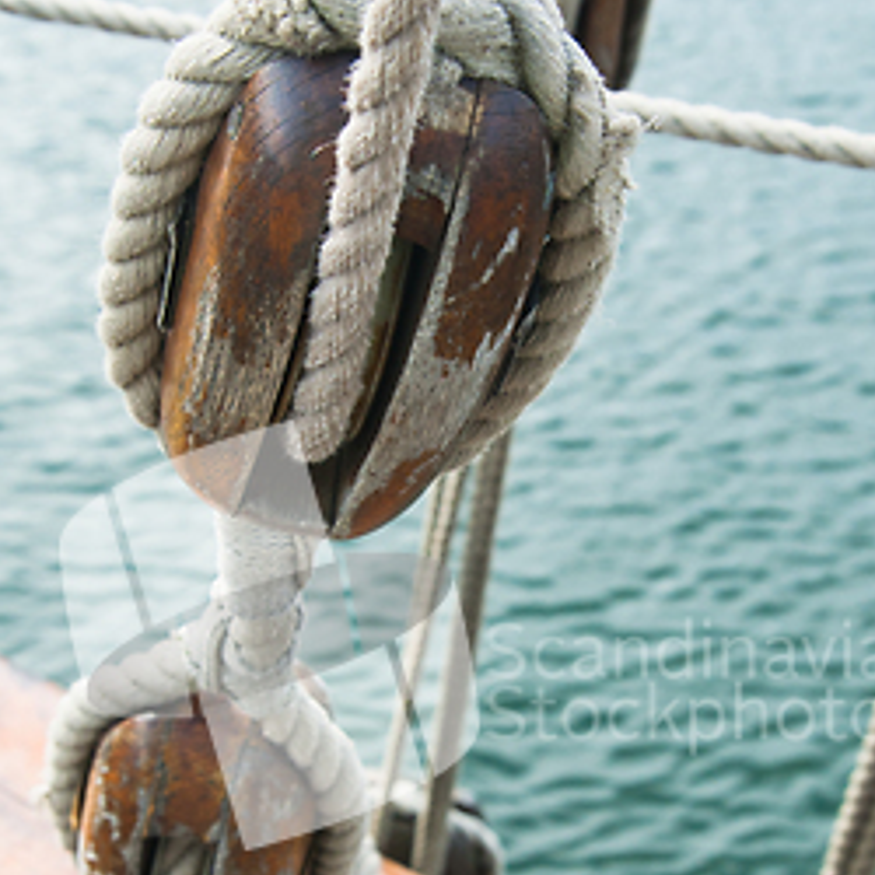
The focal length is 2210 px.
(1) Work out how far the wooden pulley block at column 414, row 309 is from the camera's viewpoint. No need to be exact.
Solution: 73 centimetres
(2) Along the viewing direction, how far away is the spot at pixel column 484, row 267? No need to be exact.
Solution: 72 centimetres
(3) Depth reading at the spot at pixel column 152, row 358? No need to be exact.
Solution: 76 centimetres
(4) Is the spot at pixel column 120, row 831 in front of the spot at pixel column 610, row 26, as seen from the camera?
Solution: yes
